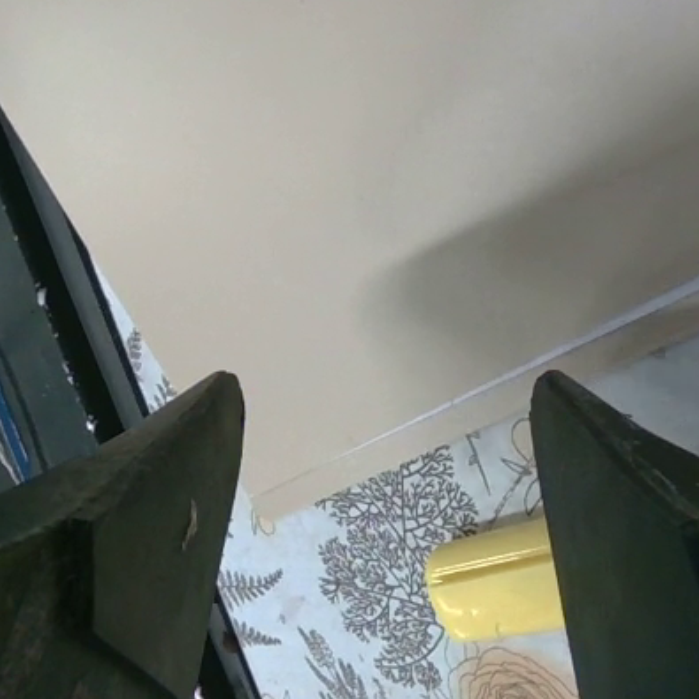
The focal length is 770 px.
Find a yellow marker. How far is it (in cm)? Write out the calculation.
Location: (489, 572)
Endpoints: (482, 535), (501, 635)
Span in pixels = √((501 - 482)² + (635 - 535)²) = 102 px
Real span ≈ 2.1 cm
Distance from the camera = focal length × real span / span in pixels = 770 × 2.1 / 102 = 15.9 cm
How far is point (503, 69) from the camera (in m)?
0.15
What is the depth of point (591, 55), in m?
0.14
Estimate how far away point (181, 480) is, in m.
0.10
